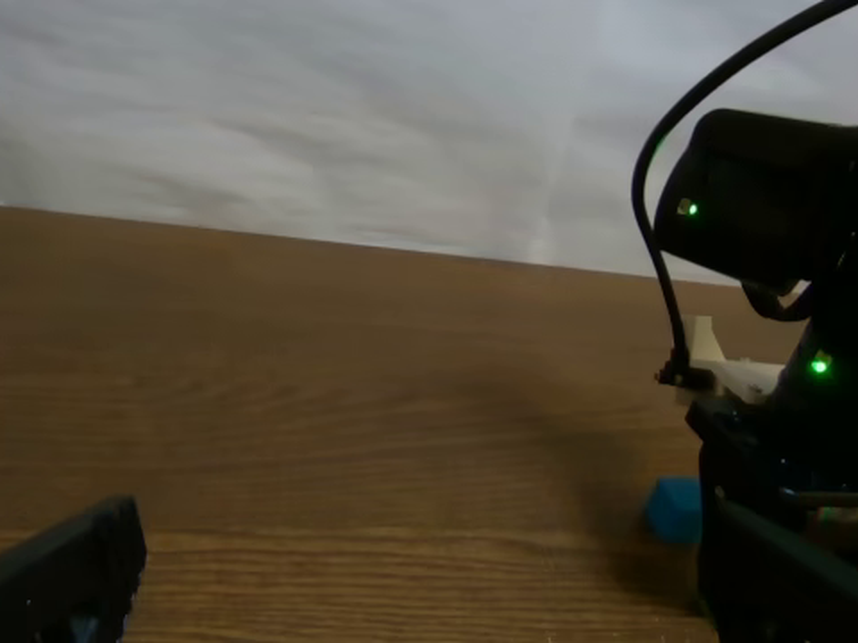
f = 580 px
**Question:** Distance, please: fingertips to the blue cube at 676,509. Measure in centimeters. Round it.
**Answer:** 29 centimeters

